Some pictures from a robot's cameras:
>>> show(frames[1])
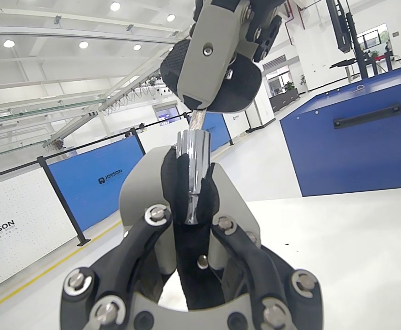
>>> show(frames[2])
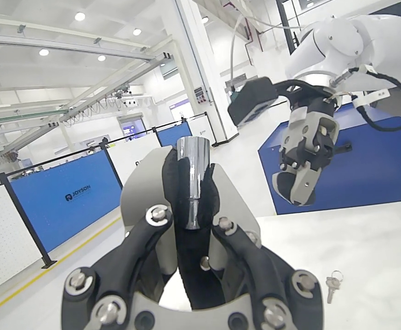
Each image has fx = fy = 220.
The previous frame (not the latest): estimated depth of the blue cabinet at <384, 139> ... 0.520 meters
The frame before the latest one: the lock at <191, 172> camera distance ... 0.116 meters
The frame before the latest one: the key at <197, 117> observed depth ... 0.128 meters
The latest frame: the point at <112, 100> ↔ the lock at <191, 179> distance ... 7.367 meters
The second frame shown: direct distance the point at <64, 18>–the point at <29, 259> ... 4.899 meters
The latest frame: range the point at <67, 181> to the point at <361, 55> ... 3.313 meters
